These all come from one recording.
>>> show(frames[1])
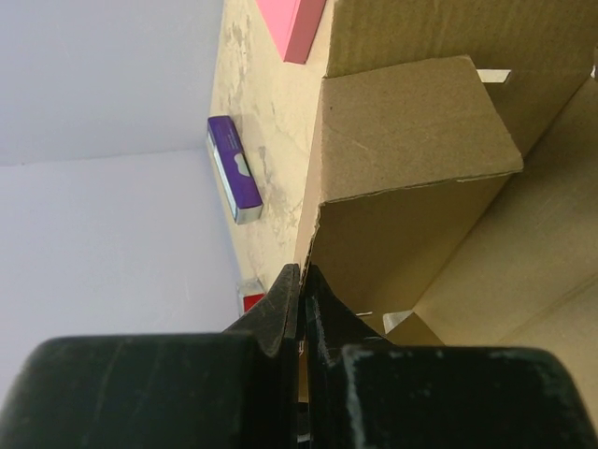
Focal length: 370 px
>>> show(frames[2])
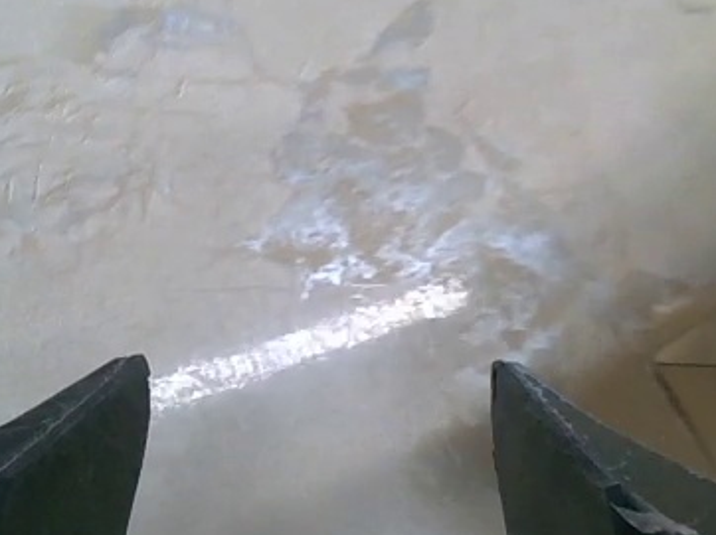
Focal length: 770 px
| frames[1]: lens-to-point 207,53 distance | 0.644 metres. |
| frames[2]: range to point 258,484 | 0.212 metres. |
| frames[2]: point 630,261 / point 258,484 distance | 0.149 metres. |
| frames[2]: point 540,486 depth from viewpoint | 0.112 metres. |
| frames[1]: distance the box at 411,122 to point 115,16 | 0.599 metres. |
